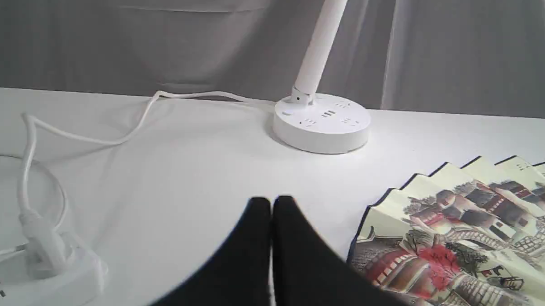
Estimate the true distance between the white power strip at (36, 277) and the spot at (372, 41). In m, please.

approx 1.25 m

Next, the distance between the spot at (218, 43) and the spot at (449, 20). In m, please.

0.77 m or so.

How far does the spot at (372, 41) lie from the point of view of this shot? In m, please.

Maybe 1.35 m.

Straight-line distance, the spot at (162, 100) to the spot at (465, 97)? In m, please.

Straight line: 1.08 m.

